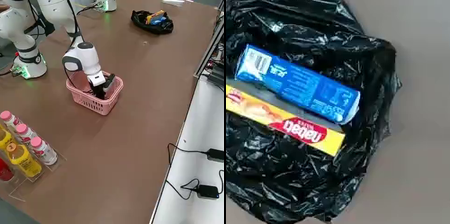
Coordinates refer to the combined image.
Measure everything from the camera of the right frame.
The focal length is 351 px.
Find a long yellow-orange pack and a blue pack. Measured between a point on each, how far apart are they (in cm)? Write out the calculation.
Long yellow-orange pack: at (275, 118), depth ≈ 48.1 cm
Blue pack: at (296, 84), depth ≈ 50.0 cm
Difference in the image plane ≈ 5.7 cm
Depth difference = 50.0 - 48.1 = 1.9 cm
Straight-line distance = sqrt(difference in the image plane^2 + depth difference^2) = sqrt(5.7^2 + 1.9^2) = 6.0 cm
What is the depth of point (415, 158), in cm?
61.6
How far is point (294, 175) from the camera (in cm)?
60.9
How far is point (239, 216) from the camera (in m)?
0.65
